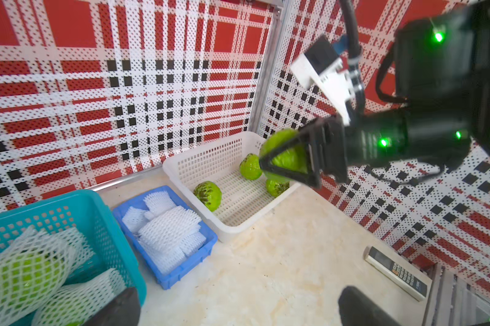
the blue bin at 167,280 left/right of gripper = left
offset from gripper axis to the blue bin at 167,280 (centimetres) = 12.3 left; 21.3 down
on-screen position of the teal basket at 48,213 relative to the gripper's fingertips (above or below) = above
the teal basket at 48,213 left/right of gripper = left
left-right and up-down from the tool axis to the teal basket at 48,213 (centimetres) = 34.0 left; 12.7 down
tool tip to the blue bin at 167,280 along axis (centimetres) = 18.2
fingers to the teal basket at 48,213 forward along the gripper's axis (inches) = 9.6
